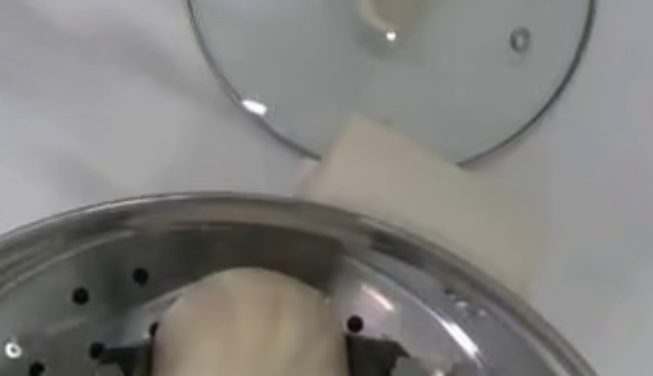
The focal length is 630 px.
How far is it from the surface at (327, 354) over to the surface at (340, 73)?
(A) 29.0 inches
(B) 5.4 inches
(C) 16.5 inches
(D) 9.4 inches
(D)
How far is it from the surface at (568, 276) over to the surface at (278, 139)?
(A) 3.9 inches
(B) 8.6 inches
(B)
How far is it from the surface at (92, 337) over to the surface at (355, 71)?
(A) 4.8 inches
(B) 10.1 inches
(B)
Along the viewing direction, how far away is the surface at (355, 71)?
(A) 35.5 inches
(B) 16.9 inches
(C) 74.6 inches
(B)
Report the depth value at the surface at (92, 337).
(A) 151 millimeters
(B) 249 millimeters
(B)
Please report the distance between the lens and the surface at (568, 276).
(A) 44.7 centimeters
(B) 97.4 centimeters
(A)
